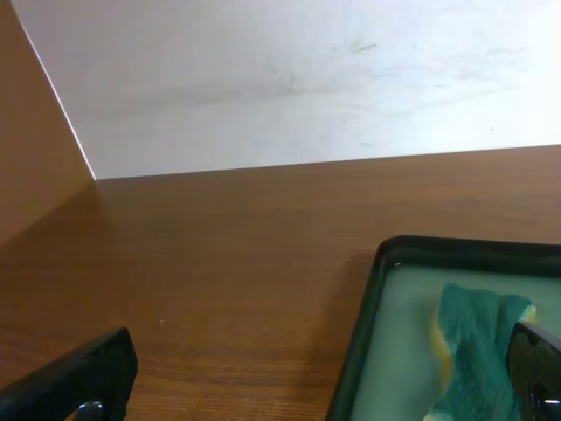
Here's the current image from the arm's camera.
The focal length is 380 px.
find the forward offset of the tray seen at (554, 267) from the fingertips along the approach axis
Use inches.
Close to 7.6 in.
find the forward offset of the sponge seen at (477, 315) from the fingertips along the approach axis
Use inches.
Close to 5.6 in.
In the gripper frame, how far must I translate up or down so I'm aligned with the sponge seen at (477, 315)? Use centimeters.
Shift 11.5 cm down.
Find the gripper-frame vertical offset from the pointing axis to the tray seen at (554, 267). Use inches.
Move the gripper 4.3 in down.
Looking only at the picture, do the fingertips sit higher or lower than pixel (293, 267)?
The fingertips are lower in the picture.
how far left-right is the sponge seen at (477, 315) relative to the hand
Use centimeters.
It's 11.1 cm right.
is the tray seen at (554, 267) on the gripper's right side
yes
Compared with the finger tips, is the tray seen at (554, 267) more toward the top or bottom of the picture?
The tray seen at (554, 267) is closer to the top edge than the finger tips.
